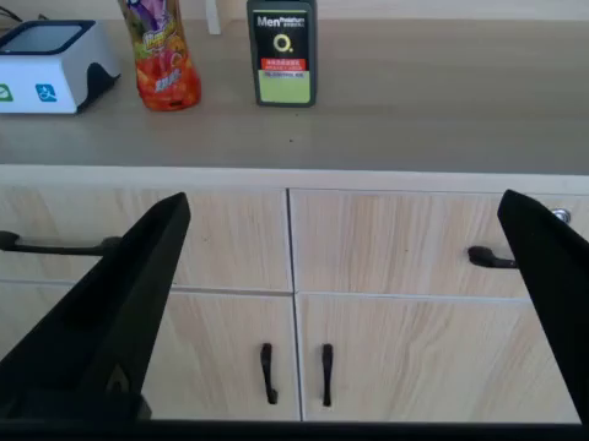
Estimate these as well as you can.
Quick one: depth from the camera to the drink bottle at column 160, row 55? 382 mm
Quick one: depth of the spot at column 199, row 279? 426 mm
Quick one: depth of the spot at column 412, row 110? 403 mm
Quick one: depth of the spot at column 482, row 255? 373 mm
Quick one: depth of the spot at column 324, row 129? 376 mm
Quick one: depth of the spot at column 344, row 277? 413 mm
